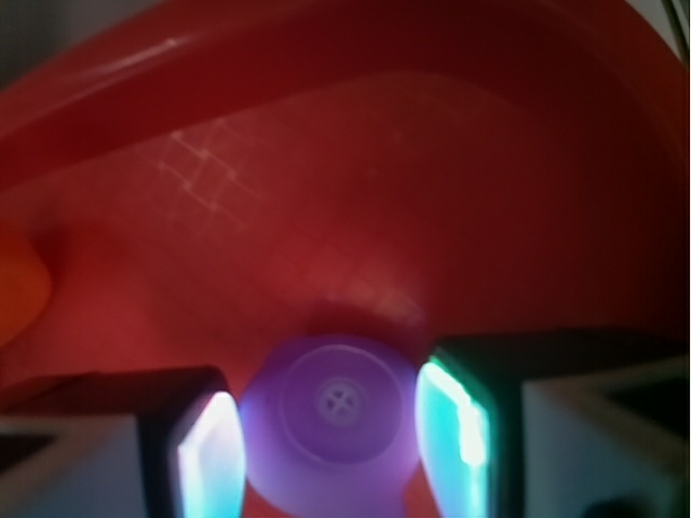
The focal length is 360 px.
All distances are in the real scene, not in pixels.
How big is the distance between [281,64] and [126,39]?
2.9cm

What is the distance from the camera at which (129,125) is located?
7.0 centimetres

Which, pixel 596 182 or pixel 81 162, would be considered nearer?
pixel 596 182

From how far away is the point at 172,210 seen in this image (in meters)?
0.074

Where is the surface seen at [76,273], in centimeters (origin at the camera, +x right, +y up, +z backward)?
(-6.0, -0.2, -8.2)

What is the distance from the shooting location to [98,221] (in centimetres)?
7.9

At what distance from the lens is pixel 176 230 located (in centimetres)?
7.5

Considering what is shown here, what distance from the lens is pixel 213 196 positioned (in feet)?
0.236

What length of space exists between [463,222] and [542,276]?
17mm

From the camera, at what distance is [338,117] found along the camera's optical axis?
6.4cm

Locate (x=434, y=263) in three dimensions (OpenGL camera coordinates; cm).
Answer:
(1.9, 0.0, -6.5)

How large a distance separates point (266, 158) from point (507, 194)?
0.045 metres

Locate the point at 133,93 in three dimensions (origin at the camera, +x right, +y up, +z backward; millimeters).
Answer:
(-37, 33, -65)

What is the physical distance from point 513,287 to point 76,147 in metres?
0.094

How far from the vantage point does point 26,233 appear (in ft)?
0.274

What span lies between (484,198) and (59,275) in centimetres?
9.6

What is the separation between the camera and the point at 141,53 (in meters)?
0.061

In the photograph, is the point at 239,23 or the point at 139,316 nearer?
the point at 239,23

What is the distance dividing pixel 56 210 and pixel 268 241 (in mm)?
54

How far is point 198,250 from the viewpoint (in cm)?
7.5
